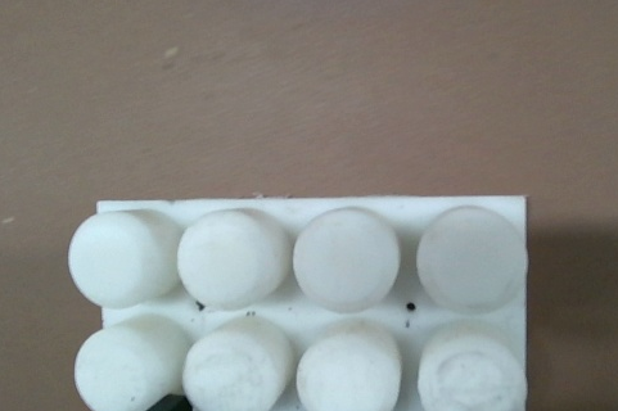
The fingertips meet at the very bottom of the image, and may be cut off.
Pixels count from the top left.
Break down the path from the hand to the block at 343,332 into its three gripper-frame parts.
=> To get to the block at 343,332: 0.1 inches to the right, 1.4 inches up and 1.4 inches back.
